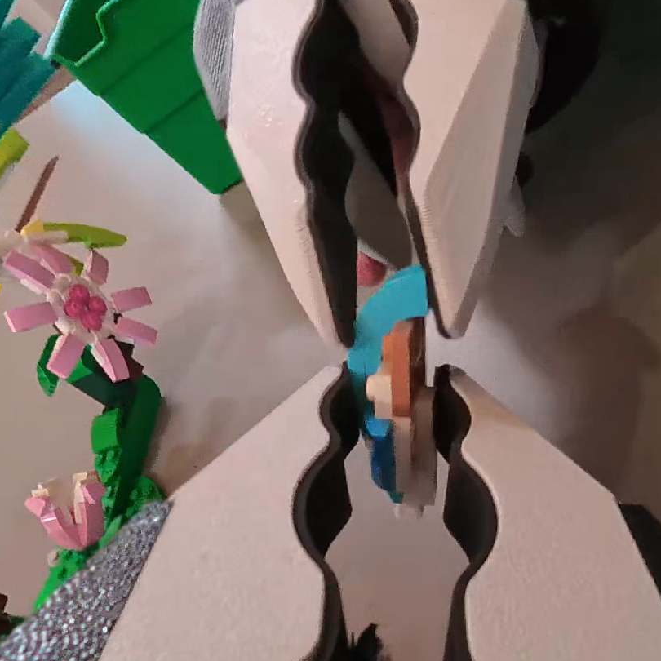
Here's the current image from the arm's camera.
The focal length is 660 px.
The picture puts the point at [496, 155] at a depth of 123 millimeters.
The distance from the camera to the point at [609, 534] is 83 millimeters.
As far as I can tell, the green bin at pixel [148, 30] is 335 millimeters from the camera.
The point at [654, 556] is at a depth of 78 millimeters.
The point at [585, 304] appears at a camera distance of 205 millimeters.
Measured from the camera, the closer of the point at [41, 472] and the point at [515, 100] is the point at [515, 100].
